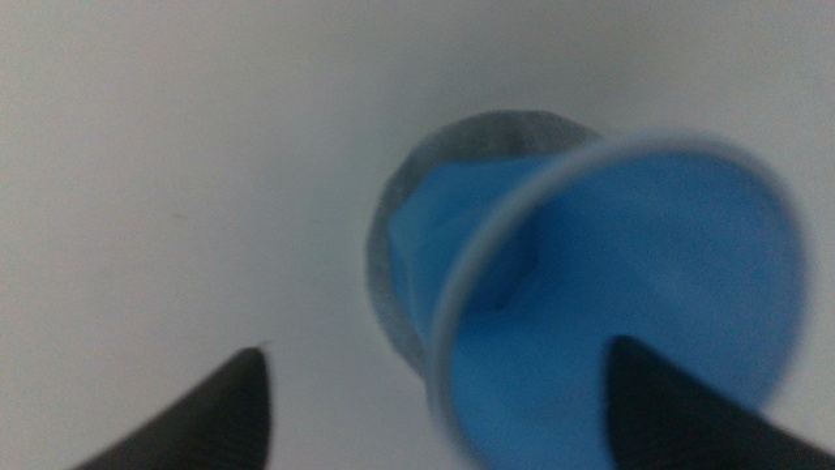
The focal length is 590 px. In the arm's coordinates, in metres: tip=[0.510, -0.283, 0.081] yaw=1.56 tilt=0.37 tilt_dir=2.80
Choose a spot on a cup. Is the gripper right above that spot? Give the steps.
Cup: pixel (613, 263)
Where the gripper would land: (410, 325)
Gap right in the image ≈ 0.067 m
Gap up in the image ≈ 0.016 m
Image right, in the arm's axes = (cos(yaw), sin(yaw)) = (cos(1.56), sin(1.56)) = (0.011, 1.000)
Image up, in the arm's axes = (-sin(yaw), cos(yaw)) = (-1.000, 0.011)
Move = gap right · image right + gap up · image up = 0.067 · (0.011, 1.000) + 0.016 · (-1.000, 0.011) = (-0.015, 0.067) m
Goal = tip + move = (0.510, -0.283) + (-0.015, 0.067) = (0.495, -0.216) m
Distance to move = √((-0.015)² + 0.067²) = 0.069 m
Lined up (within 0.02 m)? 0.069 ≥ 0.02, so no
